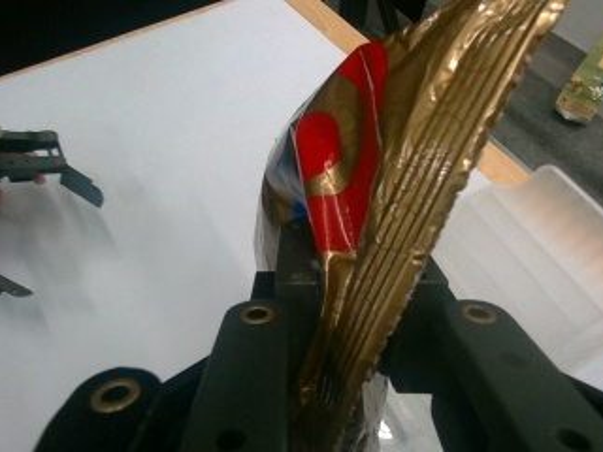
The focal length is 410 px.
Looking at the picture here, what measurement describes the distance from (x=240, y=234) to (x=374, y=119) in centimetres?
32.4

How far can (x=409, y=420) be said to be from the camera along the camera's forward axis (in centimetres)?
30.7

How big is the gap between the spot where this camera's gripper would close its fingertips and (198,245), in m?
0.293

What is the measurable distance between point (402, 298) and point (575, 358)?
0.334 metres

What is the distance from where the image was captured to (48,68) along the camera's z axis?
20.08 inches

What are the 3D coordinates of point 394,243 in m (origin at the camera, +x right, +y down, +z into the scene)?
(0.016, 0.003, 0.069)

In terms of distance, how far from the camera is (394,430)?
0.304 m

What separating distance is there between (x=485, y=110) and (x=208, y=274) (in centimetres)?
33.5

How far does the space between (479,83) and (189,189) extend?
15.13 inches

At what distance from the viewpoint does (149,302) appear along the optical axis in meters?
0.358

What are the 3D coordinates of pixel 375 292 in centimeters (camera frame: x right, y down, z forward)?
(1.3, 1.2, 7.1)

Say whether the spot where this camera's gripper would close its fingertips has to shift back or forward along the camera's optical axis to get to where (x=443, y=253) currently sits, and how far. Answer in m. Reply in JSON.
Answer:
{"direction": "forward", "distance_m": 0.263}

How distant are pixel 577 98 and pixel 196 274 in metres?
1.384

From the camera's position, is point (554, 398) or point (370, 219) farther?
point (370, 219)

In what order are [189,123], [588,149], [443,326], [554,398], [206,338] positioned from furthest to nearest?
[588,149] > [189,123] > [206,338] > [443,326] > [554,398]

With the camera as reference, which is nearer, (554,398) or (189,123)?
(554,398)

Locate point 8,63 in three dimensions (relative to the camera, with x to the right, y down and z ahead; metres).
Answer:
(-0.423, -0.236, 0.592)

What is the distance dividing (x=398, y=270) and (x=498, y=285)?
0.331 metres

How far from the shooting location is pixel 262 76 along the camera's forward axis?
50.5 centimetres

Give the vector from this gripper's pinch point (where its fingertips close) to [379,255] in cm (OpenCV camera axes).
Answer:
(0.3, -0.1, -4.1)

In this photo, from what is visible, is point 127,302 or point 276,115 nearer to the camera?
point 127,302

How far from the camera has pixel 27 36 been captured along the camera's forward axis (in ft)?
1.895

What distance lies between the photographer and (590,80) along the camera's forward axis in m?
1.230

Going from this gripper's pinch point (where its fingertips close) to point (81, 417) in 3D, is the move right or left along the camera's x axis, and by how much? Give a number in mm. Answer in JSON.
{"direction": "left", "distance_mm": 39}

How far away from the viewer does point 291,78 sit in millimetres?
504

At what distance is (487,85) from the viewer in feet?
0.200

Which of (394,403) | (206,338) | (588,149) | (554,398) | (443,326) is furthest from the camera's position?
(588,149)
